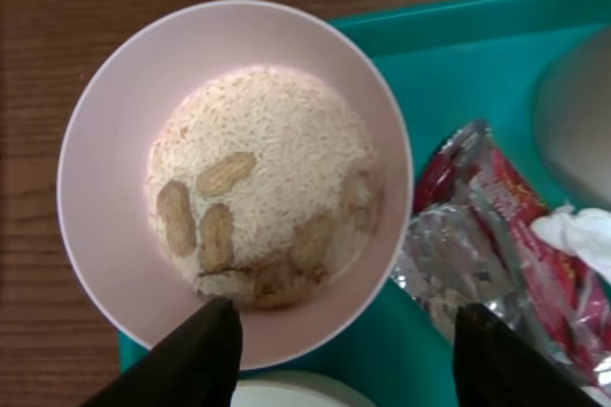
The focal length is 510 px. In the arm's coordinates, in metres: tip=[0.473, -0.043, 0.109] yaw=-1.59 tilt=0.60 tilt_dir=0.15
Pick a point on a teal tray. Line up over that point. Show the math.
Teal tray: pixel (461, 50)
Going straight down, the gripper lands at: (368, 279)
Gap right in the picture ≈ 0.034 m
Gap up in the picture ≈ 0.087 m
Picture right, in the arm's axes = (cos(yaw), sin(yaw)) = (cos(-1.59), sin(-1.59)) = (-0.019, -1.000)
Picture up, in the arm's axes = (-sin(yaw), cos(yaw)) = (1.000, -0.019)
Move = gap right × picture right + gap up × picture up = 0.034 × (-0.019, -1.000) + 0.087 × (1.000, -0.019) = (0.086, -0.036) m
New position = tip + move = (0.473, -0.043) + (0.086, -0.036) = (0.559, -0.079) m
Distance to move = √(0.086² + (-0.036)²) = 0.093 m
Lined up already (within 0.02 m)? 0.093 ≥ 0.02, so no
